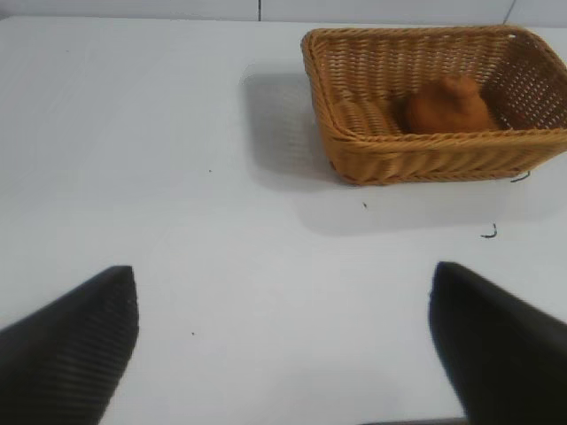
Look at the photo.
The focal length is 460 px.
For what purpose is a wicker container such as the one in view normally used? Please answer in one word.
Storage

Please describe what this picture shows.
A brown woven basket holding a rounded orange-brown object rests on a white surface, with dark gripper fingers visible at the lower left and right edges.

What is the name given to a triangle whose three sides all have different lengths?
A scalene triangle

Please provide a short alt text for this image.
A wicker basket with a single rounded item inside sits on a white surface.

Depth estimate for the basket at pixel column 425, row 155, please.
Approximately 42.1cm.

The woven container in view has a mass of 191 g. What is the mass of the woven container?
The woven container has a mass of 191 g.

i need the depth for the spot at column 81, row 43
Approximately 60.6cm.

